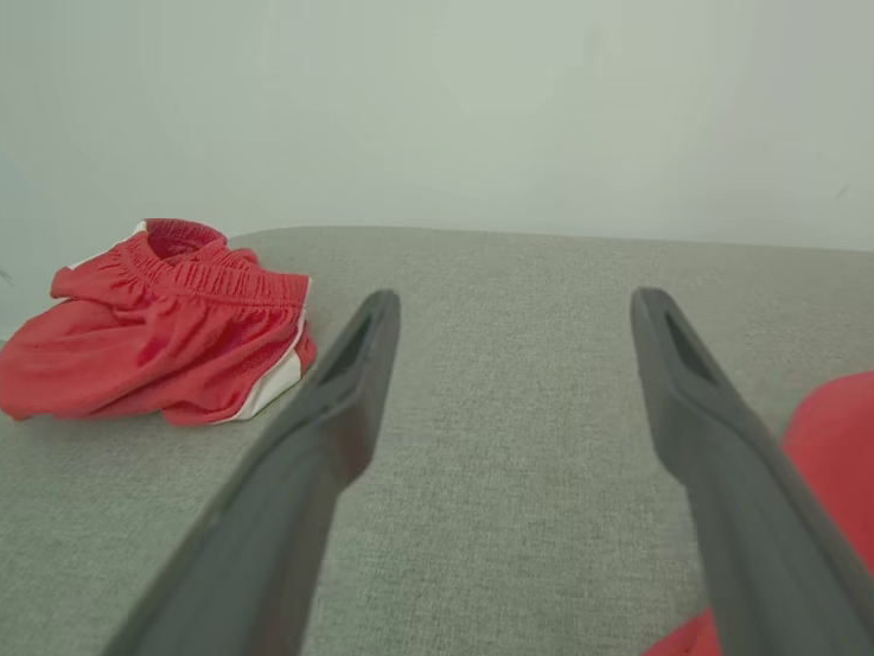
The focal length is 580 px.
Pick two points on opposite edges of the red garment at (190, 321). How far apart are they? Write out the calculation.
True span ~ 14.9 cm
Endpoints: (35, 316), (304, 326)
Span in pixels = sqrt((304 - 35)**2 + (326 - 316)**2) = 269 px
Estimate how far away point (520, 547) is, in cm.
22.2
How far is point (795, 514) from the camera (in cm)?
6.5
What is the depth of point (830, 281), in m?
0.389
